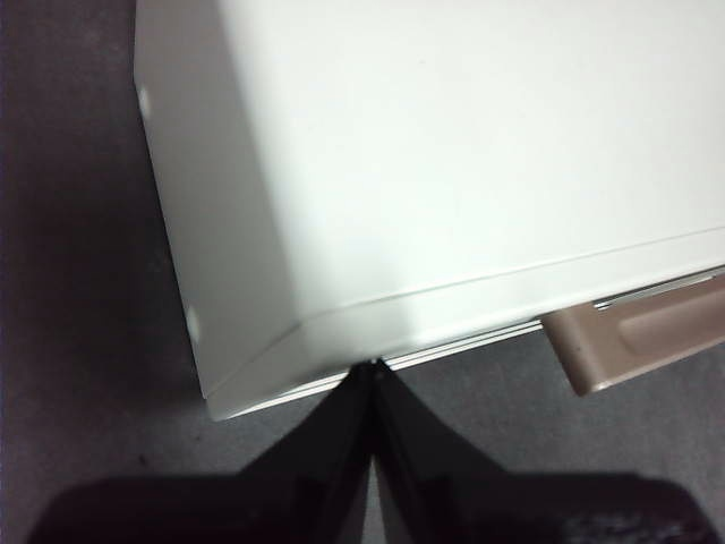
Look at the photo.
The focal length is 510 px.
(1) whats closer to the camera the spot at (603,325) or the spot at (128,363)
Solution: the spot at (603,325)
(2) whats closer to the camera the spot at (14,486) or the spot at (138,307)
Solution: the spot at (14,486)
(3) whats closer to the camera the spot at (283,442) or the spot at (664,135)
Solution: the spot at (283,442)
(4) Judging from the image, how far is the spot at (603,325) from the spot at (128,363) in centimeters?
Solution: 24.4 centimeters
(5) What's the camera's distance to the spot at (354,223) in centimeters?
Solution: 13.1 centimeters
